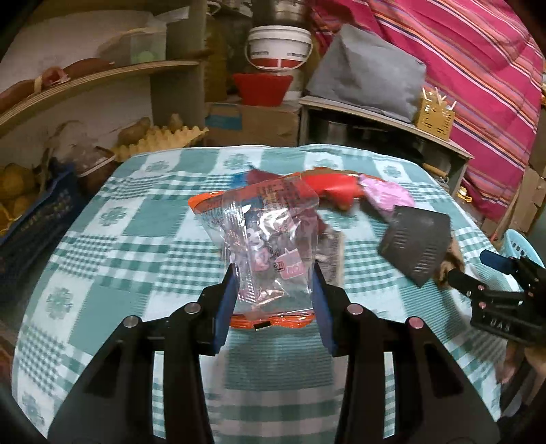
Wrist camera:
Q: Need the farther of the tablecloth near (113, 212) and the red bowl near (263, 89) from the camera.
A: The red bowl lies farther out.
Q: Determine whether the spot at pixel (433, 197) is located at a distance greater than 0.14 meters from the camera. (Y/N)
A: Y
